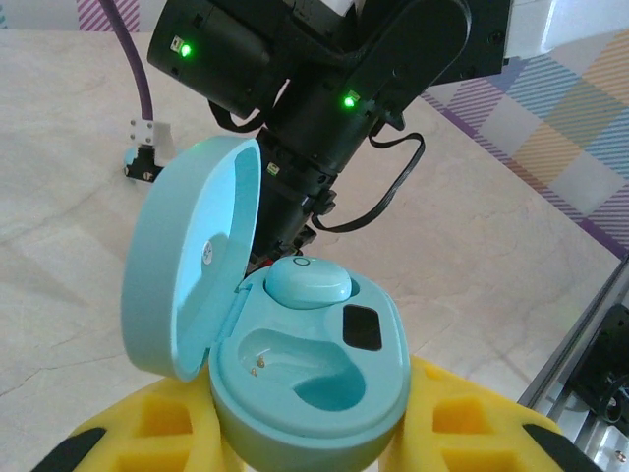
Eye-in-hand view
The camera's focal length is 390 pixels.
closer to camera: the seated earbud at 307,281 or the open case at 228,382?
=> the open case
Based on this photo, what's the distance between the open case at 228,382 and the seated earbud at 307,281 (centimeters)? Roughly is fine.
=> 3 centimeters
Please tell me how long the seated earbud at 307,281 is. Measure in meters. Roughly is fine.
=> 0.02 meters
